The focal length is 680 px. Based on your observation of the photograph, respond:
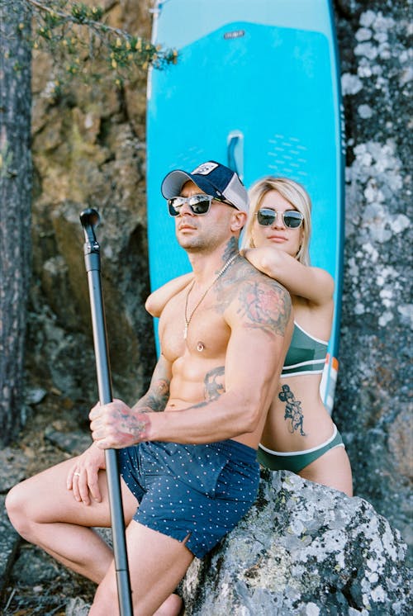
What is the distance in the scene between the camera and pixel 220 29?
14.1ft

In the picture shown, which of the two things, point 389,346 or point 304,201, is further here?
point 389,346

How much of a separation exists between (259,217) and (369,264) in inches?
57.9

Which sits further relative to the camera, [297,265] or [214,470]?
[297,265]

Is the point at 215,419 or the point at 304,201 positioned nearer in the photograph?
the point at 215,419

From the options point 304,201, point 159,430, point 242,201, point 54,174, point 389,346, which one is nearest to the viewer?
point 159,430

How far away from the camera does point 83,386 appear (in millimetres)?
4684

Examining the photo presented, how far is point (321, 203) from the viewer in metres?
3.93

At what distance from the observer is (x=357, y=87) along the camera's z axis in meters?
4.23

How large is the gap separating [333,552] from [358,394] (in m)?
2.18

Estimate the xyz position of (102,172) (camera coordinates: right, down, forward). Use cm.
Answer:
(-73, -94, 477)

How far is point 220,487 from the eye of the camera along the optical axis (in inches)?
80.6

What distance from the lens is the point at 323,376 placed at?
3.67m

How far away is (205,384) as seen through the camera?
2.21m

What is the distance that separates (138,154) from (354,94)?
152 centimetres

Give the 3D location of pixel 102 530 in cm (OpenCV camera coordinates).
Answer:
(-47, 99, 304)

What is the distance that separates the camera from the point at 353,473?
13.4 feet

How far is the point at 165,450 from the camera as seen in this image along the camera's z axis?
2.13m

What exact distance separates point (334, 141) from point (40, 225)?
212 centimetres

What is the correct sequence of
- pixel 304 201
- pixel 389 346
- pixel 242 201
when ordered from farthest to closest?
pixel 389 346, pixel 304 201, pixel 242 201

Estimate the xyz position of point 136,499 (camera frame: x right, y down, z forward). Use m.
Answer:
(-0.23, 0.63, 2.24)

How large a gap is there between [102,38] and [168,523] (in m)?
2.52

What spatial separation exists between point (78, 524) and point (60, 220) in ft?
9.17
